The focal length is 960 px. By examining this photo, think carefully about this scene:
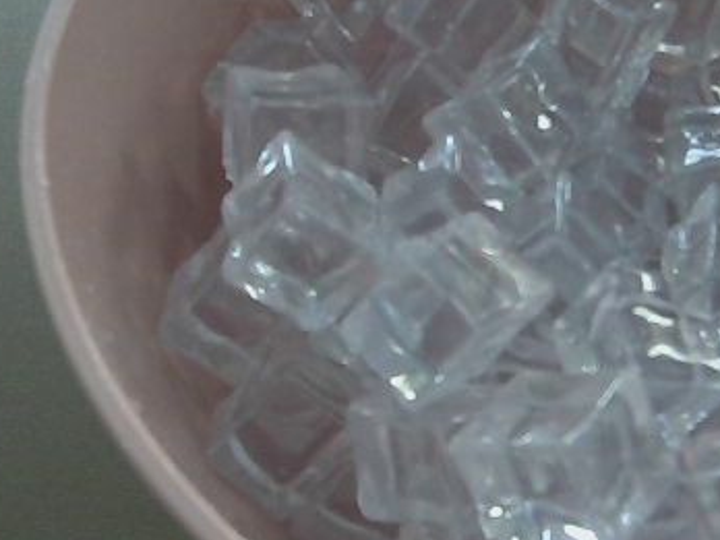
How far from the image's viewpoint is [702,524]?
0.145 m

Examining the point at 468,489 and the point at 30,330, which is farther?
the point at 30,330

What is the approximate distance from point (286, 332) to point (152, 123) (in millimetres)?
48

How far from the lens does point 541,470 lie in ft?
0.480

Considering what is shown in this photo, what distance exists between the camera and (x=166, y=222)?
0.590 ft

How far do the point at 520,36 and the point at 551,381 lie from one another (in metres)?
0.091

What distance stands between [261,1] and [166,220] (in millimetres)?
55

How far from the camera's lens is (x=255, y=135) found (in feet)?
0.604

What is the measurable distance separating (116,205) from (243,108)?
36 mm

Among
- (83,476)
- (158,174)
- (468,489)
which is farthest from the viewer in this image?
(83,476)

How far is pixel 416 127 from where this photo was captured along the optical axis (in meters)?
0.207

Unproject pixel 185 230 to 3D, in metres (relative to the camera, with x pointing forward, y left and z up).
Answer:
(0.185, 0.034, 0.008)

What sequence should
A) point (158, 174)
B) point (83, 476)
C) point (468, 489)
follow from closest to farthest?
point (468, 489)
point (158, 174)
point (83, 476)

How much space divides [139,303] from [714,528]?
0.099m

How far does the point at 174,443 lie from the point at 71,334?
3.6cm

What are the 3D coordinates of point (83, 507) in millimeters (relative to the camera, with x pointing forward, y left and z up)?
(206, 59, -51)

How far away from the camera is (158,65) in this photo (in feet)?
0.588

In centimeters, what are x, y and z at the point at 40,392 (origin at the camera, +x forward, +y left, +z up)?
(22.0, 7.3, -2.8)

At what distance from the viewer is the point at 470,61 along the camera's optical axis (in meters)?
0.212

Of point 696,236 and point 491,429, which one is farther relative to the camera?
point 696,236

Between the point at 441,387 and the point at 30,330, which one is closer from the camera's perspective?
the point at 441,387

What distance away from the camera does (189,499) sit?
0.109 metres

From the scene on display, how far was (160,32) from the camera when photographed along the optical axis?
178mm
